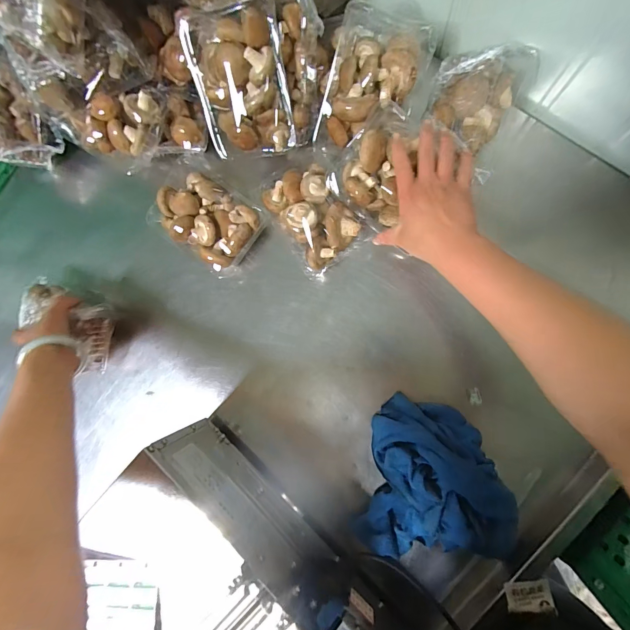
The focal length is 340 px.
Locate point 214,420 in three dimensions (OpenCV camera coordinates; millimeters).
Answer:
(-162, 171, 542)

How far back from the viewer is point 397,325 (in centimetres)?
52.1

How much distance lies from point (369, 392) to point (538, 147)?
443 mm

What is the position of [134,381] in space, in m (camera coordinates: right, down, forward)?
(-0.306, 0.114, 0.569)

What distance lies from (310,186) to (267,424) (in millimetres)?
369

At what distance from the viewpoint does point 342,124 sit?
0.46 meters

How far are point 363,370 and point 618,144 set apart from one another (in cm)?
45.5

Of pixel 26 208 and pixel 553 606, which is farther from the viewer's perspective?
pixel 26 208

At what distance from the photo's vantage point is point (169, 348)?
0.56m

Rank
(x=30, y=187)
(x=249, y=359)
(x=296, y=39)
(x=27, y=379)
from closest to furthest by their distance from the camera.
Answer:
(x=27, y=379), (x=296, y=39), (x=249, y=359), (x=30, y=187)

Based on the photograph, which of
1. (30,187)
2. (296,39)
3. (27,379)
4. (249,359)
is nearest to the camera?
(27,379)

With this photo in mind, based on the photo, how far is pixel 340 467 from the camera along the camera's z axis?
51.5cm

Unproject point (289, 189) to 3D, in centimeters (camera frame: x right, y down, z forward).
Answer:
(-3.6, -18.0, 48.8)

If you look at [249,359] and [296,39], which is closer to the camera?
[296,39]

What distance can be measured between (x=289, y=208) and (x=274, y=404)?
0.30 m

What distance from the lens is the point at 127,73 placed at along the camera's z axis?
0.47 m

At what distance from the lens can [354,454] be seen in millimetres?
511

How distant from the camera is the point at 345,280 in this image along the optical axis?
522 millimetres

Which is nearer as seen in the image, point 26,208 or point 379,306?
point 379,306

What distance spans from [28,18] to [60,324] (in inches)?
13.86

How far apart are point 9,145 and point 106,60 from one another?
0.739 ft

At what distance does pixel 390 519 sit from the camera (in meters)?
0.49

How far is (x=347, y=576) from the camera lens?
17.75 inches
